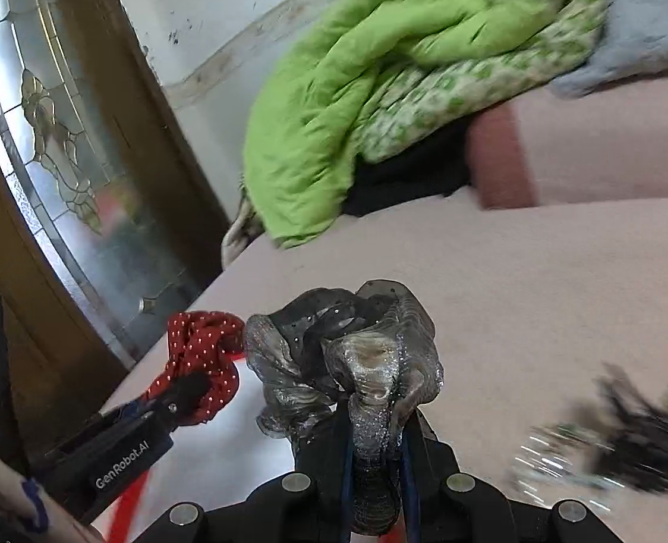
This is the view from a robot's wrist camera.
Question: Does the surface at [649, 270] lie farther from the camera than the surface at [215, 215]? Write 1 for yes and 0 for no.
Answer: 0

Question: Does the surface at [635, 153] lie farther from the camera than the surface at [314, 373]? Write 1 for yes and 0 for no.
Answer: 1

Question: Does the surface at [335, 103] lie farther from the camera than the surface at [435, 289]? Write 1 for yes and 0 for no.
Answer: 1

Question: Depth to the surface at [506, 343], please. Tell me briefly.
Answer: About 11.0 inches from the camera.

